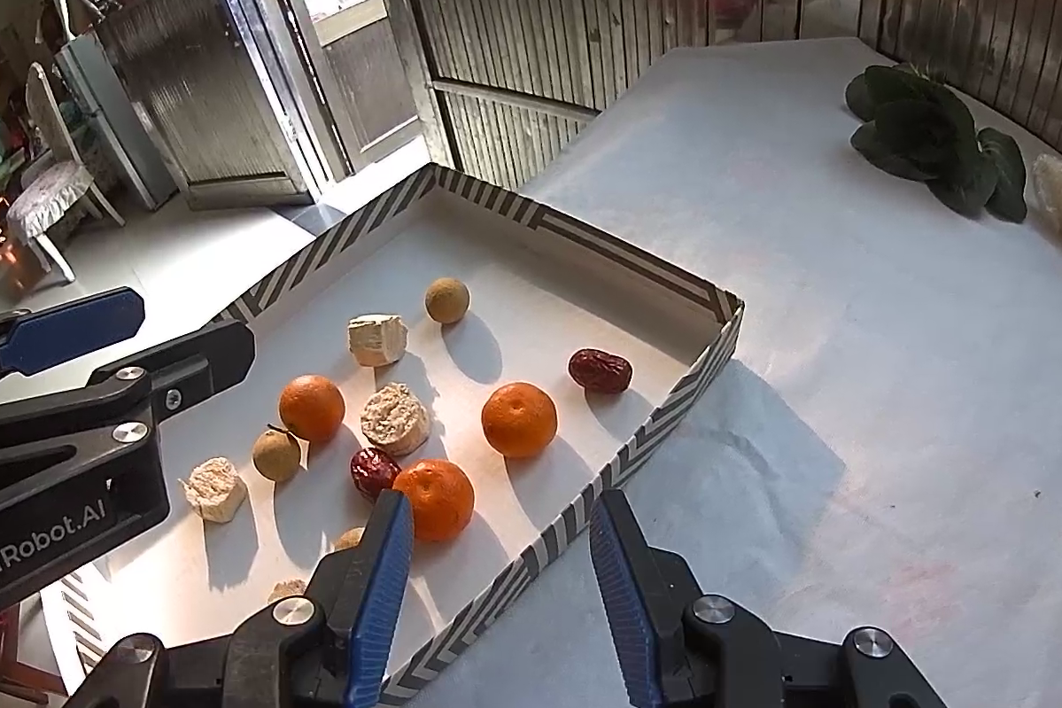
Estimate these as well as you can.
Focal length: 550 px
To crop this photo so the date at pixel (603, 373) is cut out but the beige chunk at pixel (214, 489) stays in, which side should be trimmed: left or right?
Right.
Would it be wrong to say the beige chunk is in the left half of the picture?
No.
